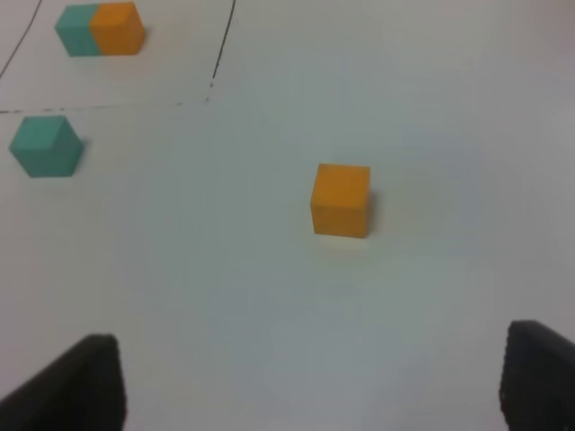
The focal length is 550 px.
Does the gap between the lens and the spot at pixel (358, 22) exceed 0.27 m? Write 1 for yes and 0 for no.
1
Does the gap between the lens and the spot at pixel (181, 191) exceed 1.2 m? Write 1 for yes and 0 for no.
0
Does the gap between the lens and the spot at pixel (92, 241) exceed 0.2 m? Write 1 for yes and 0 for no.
1
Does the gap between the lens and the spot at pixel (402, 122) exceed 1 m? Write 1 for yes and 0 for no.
0
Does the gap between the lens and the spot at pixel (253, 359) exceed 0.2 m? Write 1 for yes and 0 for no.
1
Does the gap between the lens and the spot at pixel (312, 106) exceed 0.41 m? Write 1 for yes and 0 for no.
1
